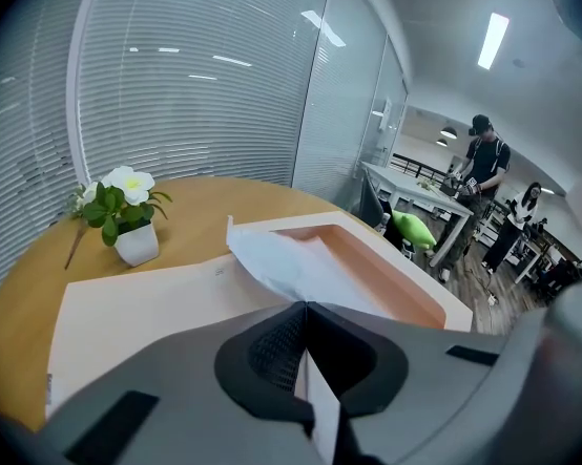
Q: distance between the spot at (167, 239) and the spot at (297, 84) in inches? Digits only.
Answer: 40.4
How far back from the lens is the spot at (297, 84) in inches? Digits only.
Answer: 28.3
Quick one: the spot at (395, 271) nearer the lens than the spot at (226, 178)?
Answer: Yes.
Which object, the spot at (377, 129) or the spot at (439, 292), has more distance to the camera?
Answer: spot at (377, 129)
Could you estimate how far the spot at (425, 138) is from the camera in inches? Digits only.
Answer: 120.8
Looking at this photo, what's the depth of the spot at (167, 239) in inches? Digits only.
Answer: 10.7
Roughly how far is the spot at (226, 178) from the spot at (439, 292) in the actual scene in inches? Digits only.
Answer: 28.2
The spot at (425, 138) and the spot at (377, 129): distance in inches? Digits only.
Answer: 118.1
